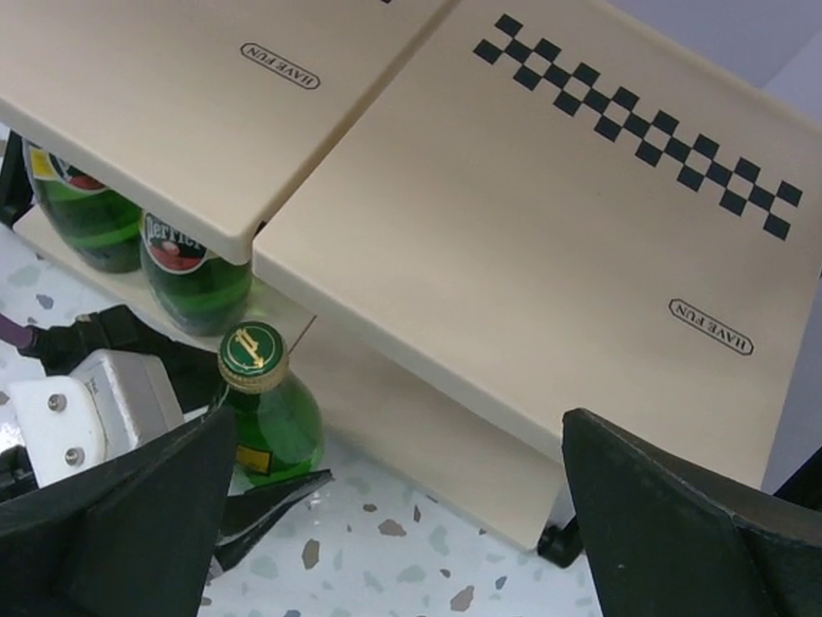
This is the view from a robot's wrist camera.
What's the sideways correction so the jaws line up with the yellow label located at (255, 459)? [cm] Count right as positive.
-7.1
how far ahead along the gripper direction is the green bottle located at (95, 219)
[cm]
21.6
Along the line the hand is pointing, how far ahead of the fingertips does the yellow label located at (255, 459) lie? [cm]
5.7
